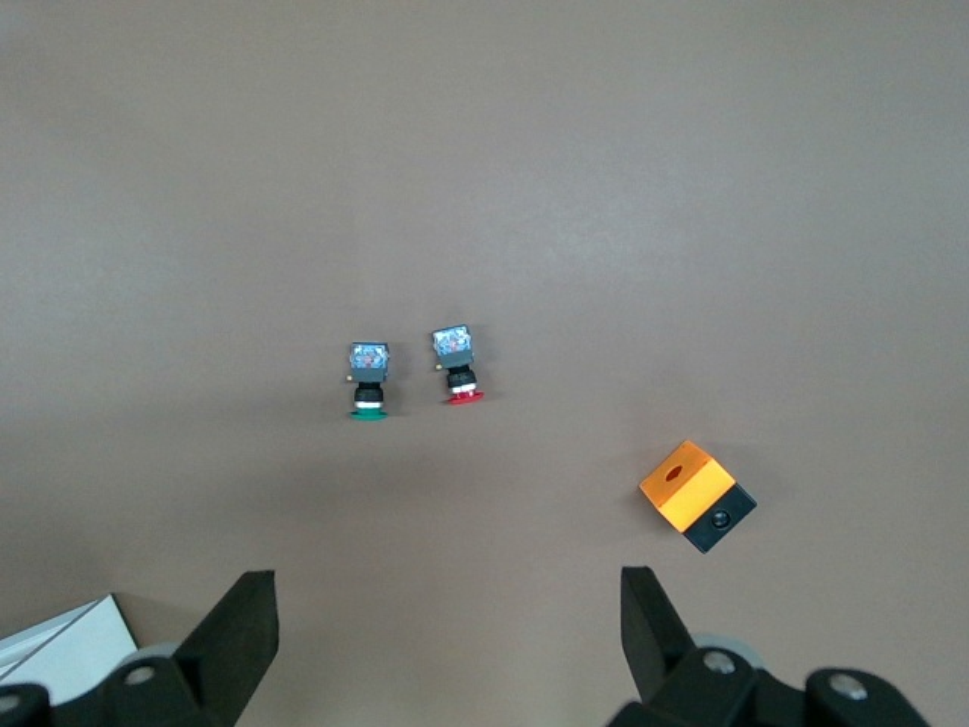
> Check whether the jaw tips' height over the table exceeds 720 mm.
no
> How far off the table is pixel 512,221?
approx. 0 mm
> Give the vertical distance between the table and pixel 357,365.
approx. 28 mm
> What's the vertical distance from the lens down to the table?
approx. 606 mm
